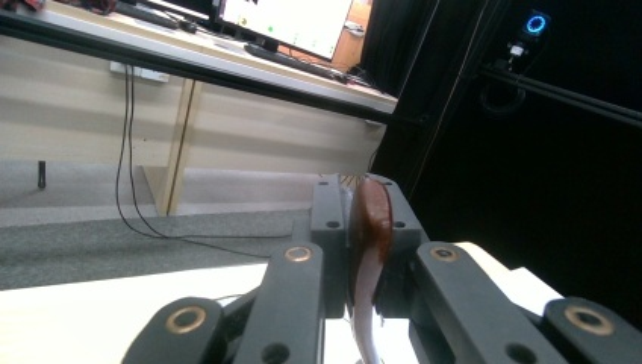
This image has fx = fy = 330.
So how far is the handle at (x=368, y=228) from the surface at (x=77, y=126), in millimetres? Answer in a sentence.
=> As the crow flies, the handle at (x=368, y=228) to the surface at (x=77, y=126) is 1283 mm.
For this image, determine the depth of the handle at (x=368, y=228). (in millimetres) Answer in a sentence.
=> Seen from the camera, the handle at (x=368, y=228) lies at a depth of 73 mm.
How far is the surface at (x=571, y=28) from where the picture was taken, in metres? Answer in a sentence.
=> The distance between the lens and the surface at (x=571, y=28) is 1.122 m.
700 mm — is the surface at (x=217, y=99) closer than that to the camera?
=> No.
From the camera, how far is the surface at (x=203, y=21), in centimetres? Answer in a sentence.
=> The z-distance from the camera to the surface at (x=203, y=21) is 146.0 cm.
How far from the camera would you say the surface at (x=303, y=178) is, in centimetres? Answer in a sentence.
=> The surface at (x=303, y=178) has a depth from the camera of 214.7 cm.
